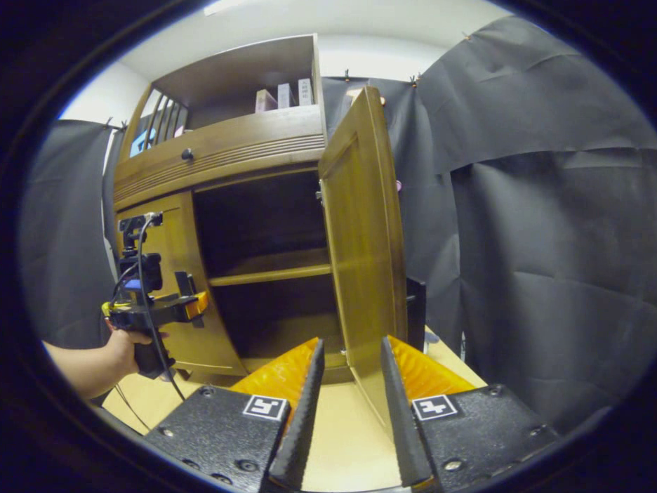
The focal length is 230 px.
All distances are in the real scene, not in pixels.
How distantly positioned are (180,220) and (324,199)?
0.296 meters

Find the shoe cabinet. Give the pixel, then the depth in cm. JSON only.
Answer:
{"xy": [230, 152], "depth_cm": 36.7}

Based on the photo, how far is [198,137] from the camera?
1.178 ft

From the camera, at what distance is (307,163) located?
1.255 ft

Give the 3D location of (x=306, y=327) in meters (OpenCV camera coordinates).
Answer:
(-0.079, 0.306, 0.702)

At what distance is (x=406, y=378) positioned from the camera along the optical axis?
8.4cm

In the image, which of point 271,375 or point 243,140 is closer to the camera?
point 271,375

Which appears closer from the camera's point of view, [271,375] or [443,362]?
[271,375]

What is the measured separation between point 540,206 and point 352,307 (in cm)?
66.1

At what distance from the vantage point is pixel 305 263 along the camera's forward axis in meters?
0.493

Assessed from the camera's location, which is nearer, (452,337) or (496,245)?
(496,245)

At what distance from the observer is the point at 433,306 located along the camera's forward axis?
1.067m

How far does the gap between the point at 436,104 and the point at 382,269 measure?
1.235 meters

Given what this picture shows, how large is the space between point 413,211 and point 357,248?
0.912m

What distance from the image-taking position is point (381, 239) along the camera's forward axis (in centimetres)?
15.1

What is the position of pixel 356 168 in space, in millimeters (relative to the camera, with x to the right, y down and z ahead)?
(23, -77, 183)

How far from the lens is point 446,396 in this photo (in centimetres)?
5.8

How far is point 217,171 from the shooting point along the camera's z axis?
0.367 meters
